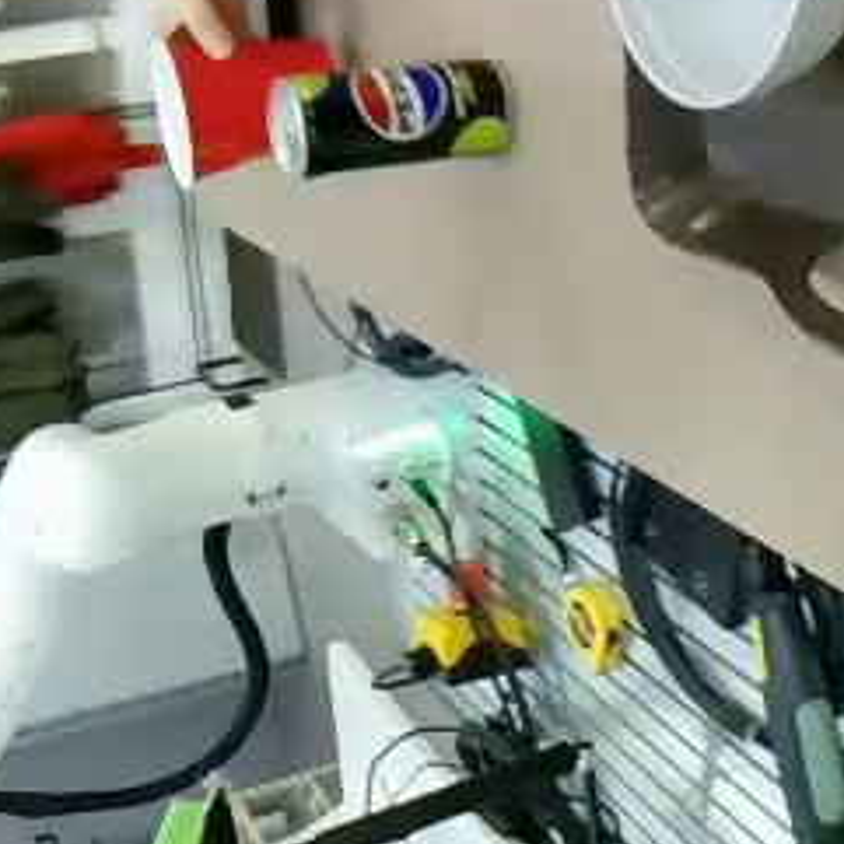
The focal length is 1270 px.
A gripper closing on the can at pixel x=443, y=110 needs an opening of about 4.8 cm.
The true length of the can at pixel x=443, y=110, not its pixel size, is 12.2 cm.
